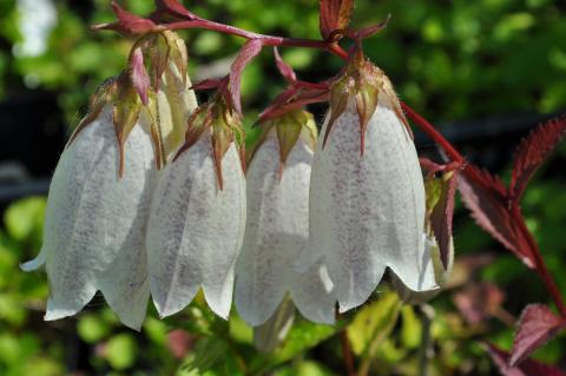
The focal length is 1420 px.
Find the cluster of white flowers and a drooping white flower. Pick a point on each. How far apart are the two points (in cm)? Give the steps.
Cluster of white flowers: pixel (235, 213), depth: about 33.2 cm
Drooping white flower: pixel (367, 191), depth: about 32.5 cm
Difference across the image: about 3.1 cm
Depth difference = 33.2 - 32.5 = 0.7 cm
Distance = sqrt(difference across the image^2 + depth difference^2) = sqrt(3.1^2 + 0.7^2) = 3.2 cm
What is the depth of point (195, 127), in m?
0.329
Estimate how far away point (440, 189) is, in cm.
35.4
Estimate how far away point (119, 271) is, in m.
0.332
